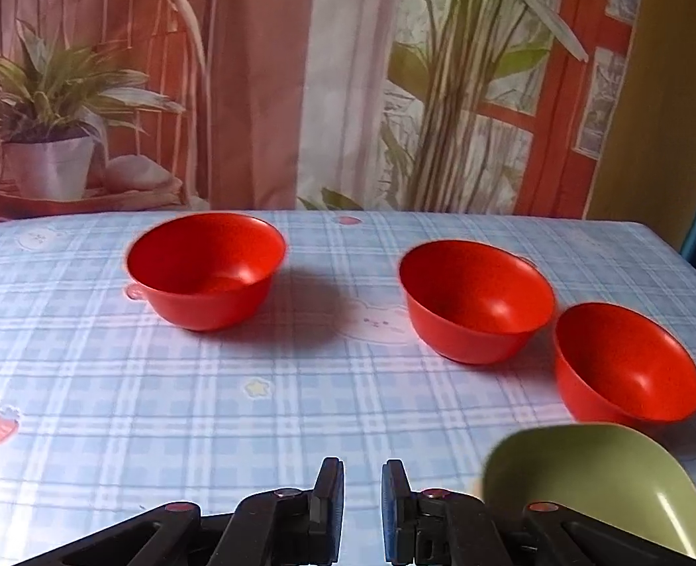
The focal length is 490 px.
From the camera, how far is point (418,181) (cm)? Its depth is about 60.6 centimetres.
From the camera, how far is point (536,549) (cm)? Its depth is about 7.4 centimetres.
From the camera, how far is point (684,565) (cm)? Its depth is about 5.7 centimetres.
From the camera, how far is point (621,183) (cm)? Its depth is about 59.4 centimetres.
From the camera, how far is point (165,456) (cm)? Its depth is about 24.5 centimetres.
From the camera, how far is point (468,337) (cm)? Its depth is about 28.8 centimetres.
